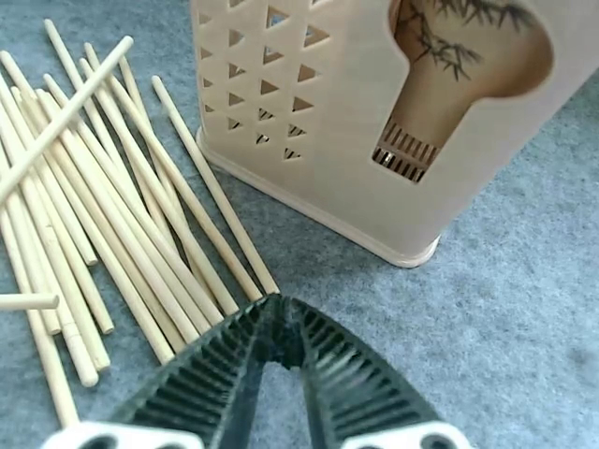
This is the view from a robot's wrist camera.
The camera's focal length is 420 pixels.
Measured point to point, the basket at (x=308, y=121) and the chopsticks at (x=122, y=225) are 3.7 inches apart.
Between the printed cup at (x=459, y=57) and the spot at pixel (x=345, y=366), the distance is 4.0 inches.
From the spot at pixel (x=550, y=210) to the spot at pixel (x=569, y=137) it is 3.2 inches.
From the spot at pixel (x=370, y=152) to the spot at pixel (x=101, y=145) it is 5.5 inches.
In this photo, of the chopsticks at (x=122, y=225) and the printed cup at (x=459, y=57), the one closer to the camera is the printed cup.
